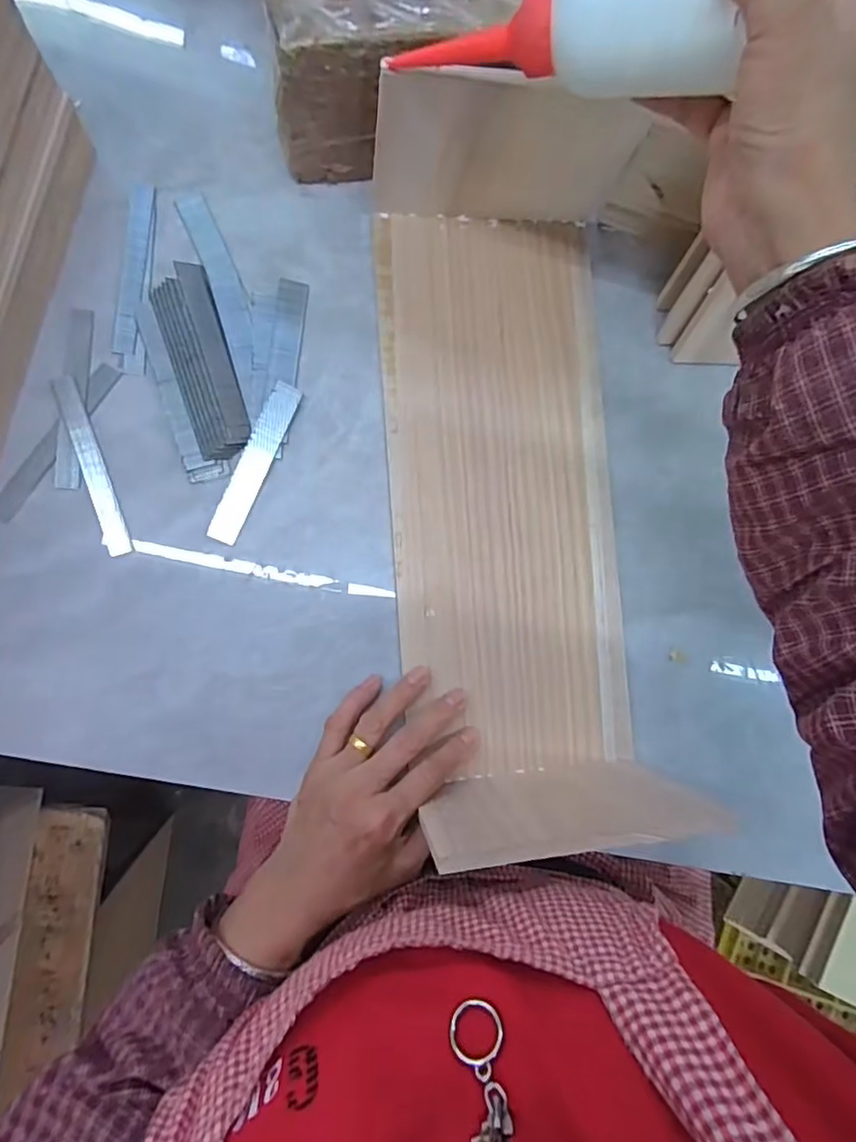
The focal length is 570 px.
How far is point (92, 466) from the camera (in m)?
0.35
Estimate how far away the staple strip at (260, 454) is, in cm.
36.9
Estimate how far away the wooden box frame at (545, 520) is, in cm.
33.8
